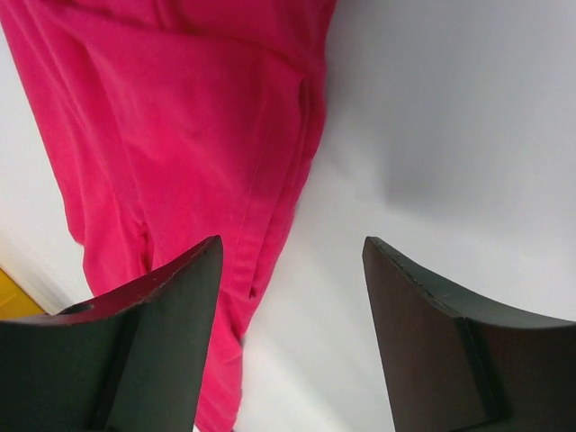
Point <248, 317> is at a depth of 27.2 centimeters.
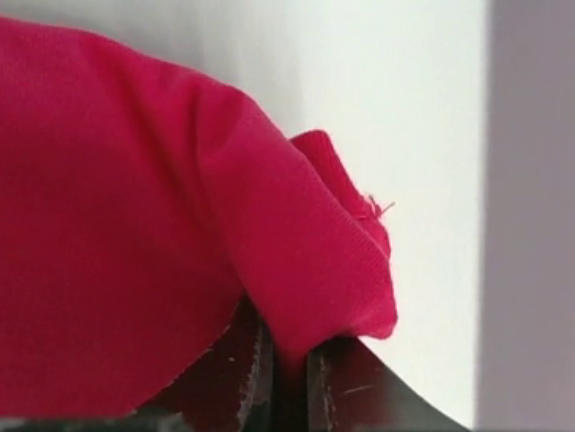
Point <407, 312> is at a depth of 24.3 centimeters.
